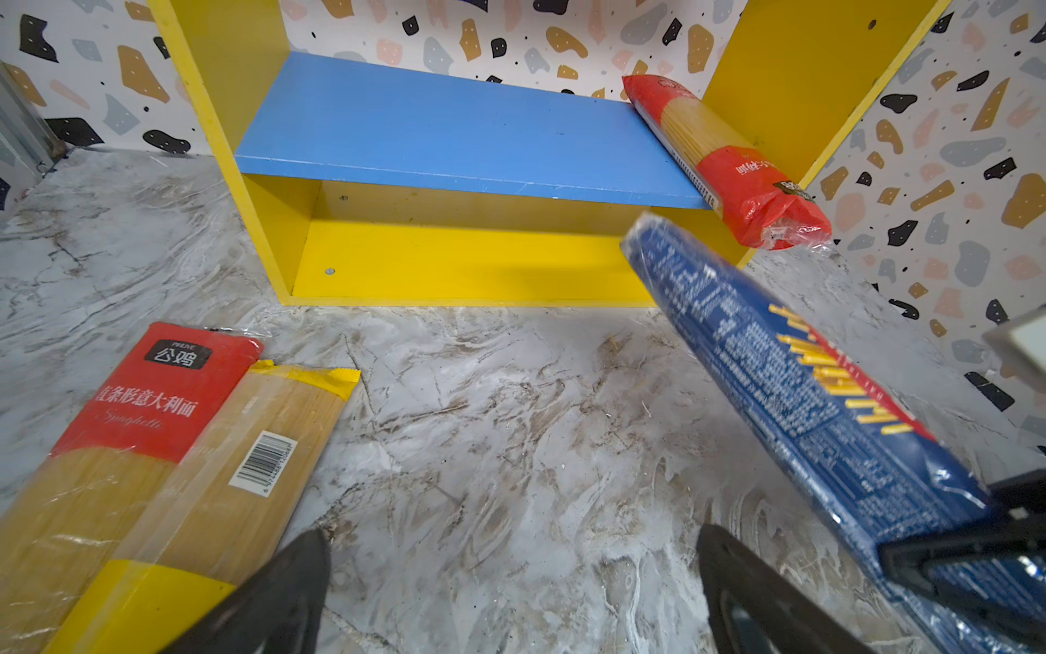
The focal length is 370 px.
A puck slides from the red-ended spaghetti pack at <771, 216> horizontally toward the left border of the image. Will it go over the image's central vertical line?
yes
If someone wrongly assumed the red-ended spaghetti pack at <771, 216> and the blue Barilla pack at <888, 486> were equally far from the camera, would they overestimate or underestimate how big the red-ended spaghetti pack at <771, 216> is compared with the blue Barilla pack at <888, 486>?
underestimate
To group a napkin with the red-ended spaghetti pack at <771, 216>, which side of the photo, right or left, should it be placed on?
right
